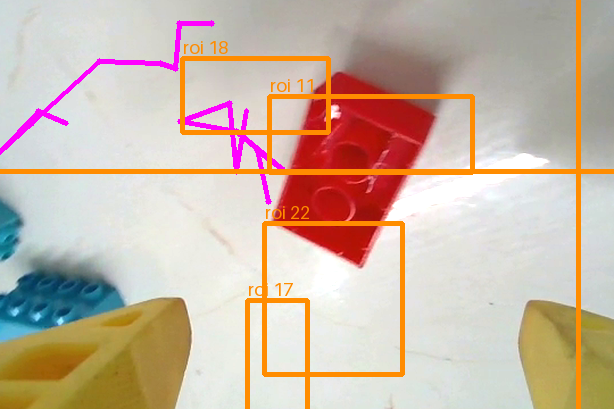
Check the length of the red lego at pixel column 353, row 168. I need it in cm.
5.0cm

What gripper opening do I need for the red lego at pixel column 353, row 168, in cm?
3.0cm

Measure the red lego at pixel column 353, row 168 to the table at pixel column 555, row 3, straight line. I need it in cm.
6.5cm

